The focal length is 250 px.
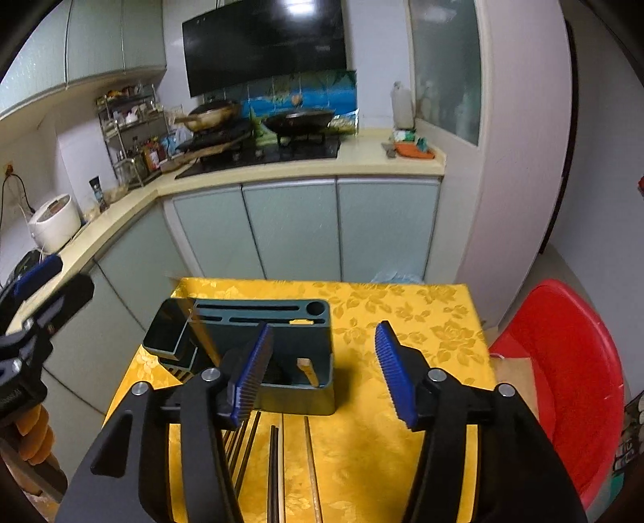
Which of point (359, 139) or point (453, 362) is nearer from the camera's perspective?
point (453, 362)

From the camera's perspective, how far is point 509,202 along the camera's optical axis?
0.521m

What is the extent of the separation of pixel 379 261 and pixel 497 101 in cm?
78.7

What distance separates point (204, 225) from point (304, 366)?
102.5 cm

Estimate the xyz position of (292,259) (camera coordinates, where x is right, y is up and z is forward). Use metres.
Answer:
(-0.124, 0.031, 1.083)

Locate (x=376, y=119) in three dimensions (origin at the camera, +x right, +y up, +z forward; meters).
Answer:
(0.297, 0.786, 1.129)

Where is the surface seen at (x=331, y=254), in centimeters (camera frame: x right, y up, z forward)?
(4.5, 5.2, 104.3)

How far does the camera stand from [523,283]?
68.3 cm

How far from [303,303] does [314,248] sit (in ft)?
2.599

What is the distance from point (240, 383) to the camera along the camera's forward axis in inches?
2.93

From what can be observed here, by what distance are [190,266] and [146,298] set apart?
0.350 metres

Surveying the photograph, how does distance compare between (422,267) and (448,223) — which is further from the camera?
(422,267)

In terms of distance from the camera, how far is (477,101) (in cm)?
43.2

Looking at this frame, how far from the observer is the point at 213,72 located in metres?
0.883

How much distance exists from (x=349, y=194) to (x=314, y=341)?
2.343 feet

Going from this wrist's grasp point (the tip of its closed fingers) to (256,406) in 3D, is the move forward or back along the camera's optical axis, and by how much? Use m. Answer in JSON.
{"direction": "forward", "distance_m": 0.163}

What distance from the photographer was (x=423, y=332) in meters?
0.386

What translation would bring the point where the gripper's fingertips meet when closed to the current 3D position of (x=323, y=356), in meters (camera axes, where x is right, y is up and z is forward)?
(0.002, -0.061, 0.129)

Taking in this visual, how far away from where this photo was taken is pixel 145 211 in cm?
84.9

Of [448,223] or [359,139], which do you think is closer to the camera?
[448,223]

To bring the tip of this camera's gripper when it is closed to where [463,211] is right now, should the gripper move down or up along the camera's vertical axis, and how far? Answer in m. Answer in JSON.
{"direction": "up", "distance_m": 0.199}

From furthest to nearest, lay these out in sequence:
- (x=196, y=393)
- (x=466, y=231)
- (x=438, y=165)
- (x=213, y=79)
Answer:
(x=213, y=79), (x=438, y=165), (x=466, y=231), (x=196, y=393)

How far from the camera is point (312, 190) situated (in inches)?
34.11

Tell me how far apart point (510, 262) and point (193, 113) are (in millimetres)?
1380

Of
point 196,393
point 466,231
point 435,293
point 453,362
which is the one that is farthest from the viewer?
point 466,231

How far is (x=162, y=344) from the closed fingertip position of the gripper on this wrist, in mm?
233

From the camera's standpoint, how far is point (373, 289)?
0.475 meters
